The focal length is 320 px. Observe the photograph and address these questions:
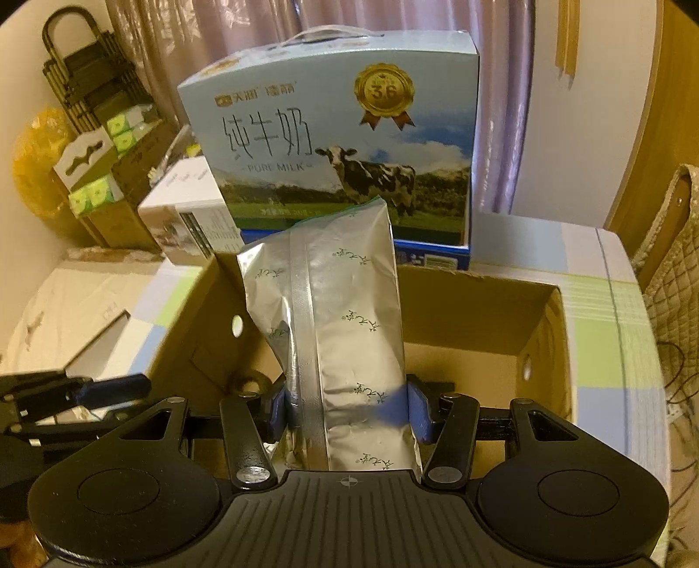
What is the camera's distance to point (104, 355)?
685 mm

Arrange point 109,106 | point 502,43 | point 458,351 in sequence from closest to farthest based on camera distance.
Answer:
1. point 458,351
2. point 502,43
3. point 109,106

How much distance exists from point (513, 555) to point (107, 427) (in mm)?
162

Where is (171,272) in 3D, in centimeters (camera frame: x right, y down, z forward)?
(-30.4, -5.2, 50.6)

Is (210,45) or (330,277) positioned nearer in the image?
(330,277)

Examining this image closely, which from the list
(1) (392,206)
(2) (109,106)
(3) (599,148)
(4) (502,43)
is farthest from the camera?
(2) (109,106)

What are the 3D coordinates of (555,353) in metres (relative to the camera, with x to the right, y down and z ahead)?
(0.162, 0.040, 0.218)

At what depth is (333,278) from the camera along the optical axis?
128 millimetres

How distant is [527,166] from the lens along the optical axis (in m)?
1.02

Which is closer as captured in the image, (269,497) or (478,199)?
(269,497)

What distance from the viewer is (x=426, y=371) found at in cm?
34.8

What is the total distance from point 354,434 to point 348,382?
0.02 m

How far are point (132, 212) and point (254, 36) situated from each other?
86.4 centimetres

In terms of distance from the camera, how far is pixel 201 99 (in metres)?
0.25

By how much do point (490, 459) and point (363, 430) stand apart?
8.97 inches

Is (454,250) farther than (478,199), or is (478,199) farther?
(478,199)

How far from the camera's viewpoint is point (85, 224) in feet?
3.35

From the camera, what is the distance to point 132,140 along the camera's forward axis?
0.98 metres

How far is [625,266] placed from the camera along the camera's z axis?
14.99 inches

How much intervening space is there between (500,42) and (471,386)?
114.0 centimetres

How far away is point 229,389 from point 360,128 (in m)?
0.31

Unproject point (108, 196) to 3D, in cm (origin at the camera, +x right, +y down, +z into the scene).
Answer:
(-77.9, -34.4, 81.5)

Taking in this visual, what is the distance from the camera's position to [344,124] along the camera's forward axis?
9.75 inches
